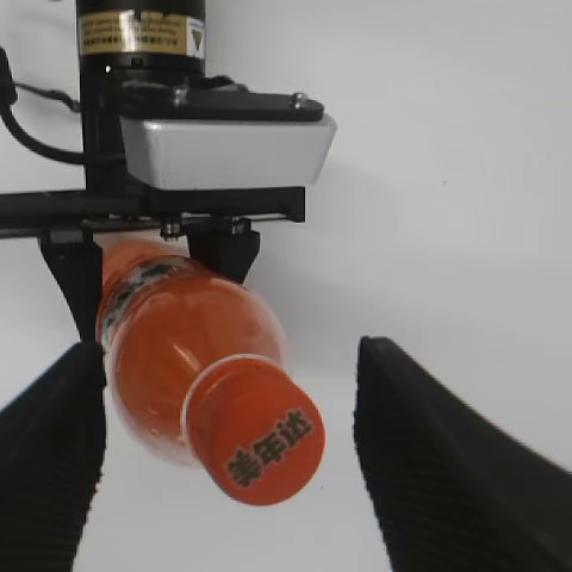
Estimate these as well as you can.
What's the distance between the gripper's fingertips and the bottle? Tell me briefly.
Distance from the fingertips to the bottle: 0.8 inches.
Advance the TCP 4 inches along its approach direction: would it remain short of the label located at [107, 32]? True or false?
true
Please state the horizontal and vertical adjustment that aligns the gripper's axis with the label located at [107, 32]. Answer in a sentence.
To line the gripper up with the label located at [107, 32] in its own frame, it should move 1.9 inches to the left and 2.4 inches up.
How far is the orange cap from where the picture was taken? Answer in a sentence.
The range from the camera to the orange cap is 5.2 inches.
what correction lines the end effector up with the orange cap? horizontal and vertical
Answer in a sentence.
Getting the TCP in line with the orange cap takes 0.2 inches to the right and 0.6 inches down.
